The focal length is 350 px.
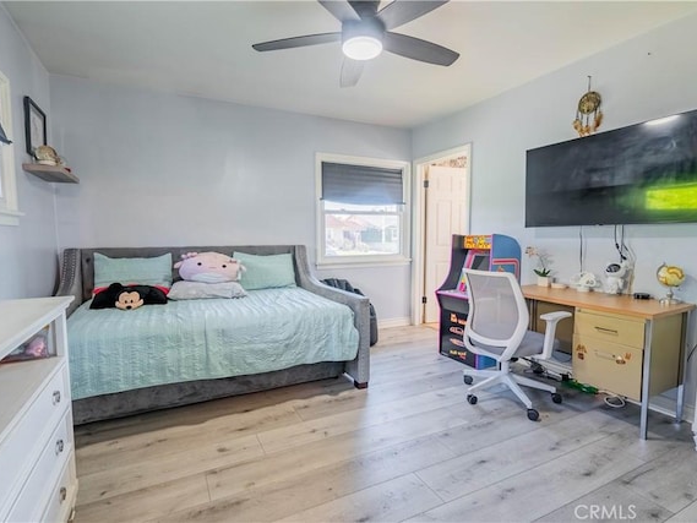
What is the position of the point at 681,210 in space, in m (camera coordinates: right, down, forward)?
(1.95, -0.30, 2.15)

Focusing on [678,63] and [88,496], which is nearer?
[88,496]

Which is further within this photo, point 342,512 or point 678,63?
point 678,63

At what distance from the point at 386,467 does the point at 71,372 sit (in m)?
1.75

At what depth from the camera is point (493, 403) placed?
2.48 meters

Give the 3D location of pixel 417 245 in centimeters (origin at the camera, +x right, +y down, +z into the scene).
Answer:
(86, -20, 450)

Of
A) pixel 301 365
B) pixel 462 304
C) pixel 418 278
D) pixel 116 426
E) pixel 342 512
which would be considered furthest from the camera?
pixel 418 278

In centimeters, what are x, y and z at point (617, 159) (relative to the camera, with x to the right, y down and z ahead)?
(178, -67, 241)

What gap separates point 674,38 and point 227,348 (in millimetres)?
3425

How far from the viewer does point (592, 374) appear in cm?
225

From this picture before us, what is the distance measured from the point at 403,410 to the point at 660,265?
6.29 ft

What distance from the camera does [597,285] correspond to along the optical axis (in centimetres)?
268

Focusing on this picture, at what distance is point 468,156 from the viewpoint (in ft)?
12.2

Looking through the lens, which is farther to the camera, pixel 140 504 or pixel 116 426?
pixel 116 426

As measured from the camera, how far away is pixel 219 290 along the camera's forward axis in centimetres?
296

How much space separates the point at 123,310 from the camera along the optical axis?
246cm

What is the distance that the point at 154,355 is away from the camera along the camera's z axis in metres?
2.05

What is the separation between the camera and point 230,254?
3.47 m

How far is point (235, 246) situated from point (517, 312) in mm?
2594

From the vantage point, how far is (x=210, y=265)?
313cm

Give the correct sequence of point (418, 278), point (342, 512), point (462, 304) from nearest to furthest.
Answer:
point (342, 512) < point (462, 304) < point (418, 278)

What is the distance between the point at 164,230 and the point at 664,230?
391 centimetres

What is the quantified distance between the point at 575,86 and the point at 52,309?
11.8 ft
